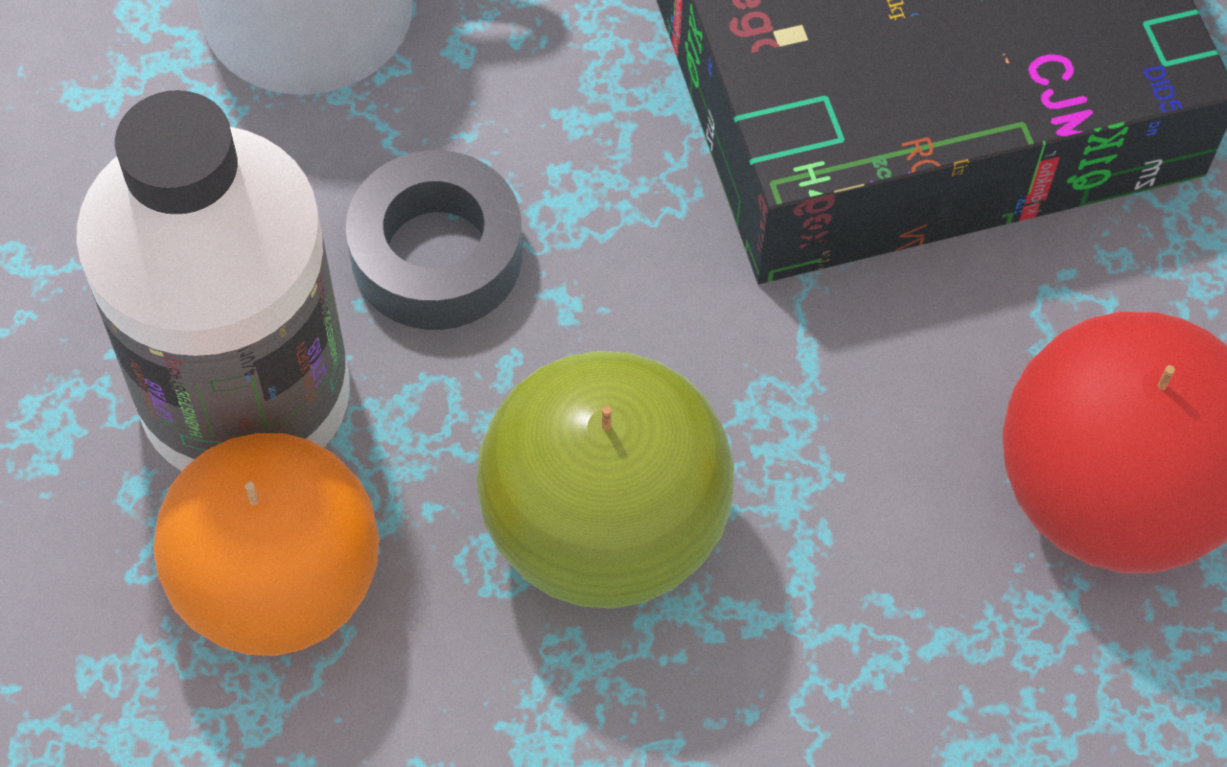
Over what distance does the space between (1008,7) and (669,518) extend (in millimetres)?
214

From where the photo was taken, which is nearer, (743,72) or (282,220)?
(282,220)

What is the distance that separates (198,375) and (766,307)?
19.1 cm

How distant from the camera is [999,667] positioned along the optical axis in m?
0.69

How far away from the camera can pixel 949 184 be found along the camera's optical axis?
0.73 meters

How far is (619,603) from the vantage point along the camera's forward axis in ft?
2.19

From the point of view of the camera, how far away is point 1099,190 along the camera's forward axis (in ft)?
2.48

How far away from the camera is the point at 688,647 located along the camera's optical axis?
69.2 cm

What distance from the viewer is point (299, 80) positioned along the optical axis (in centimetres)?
77.4

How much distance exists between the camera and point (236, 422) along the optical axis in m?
0.68

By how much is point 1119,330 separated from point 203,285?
0.846 feet

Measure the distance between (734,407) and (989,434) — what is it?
3.13 inches

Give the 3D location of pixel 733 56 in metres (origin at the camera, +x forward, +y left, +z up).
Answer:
(0.733, -0.038, 0.103)

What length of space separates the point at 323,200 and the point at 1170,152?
0.897ft

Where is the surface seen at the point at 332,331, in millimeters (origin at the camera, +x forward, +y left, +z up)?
(684, 82, 15)

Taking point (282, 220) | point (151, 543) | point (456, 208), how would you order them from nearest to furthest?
point (282, 220), point (151, 543), point (456, 208)

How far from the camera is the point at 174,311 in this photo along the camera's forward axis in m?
0.62

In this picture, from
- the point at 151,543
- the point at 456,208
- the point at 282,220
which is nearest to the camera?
the point at 282,220

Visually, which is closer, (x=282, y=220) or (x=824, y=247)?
(x=282, y=220)

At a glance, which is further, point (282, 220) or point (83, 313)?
point (83, 313)

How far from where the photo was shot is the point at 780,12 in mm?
741

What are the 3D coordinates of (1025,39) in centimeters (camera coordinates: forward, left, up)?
(73.7, -13.0, 10.8)
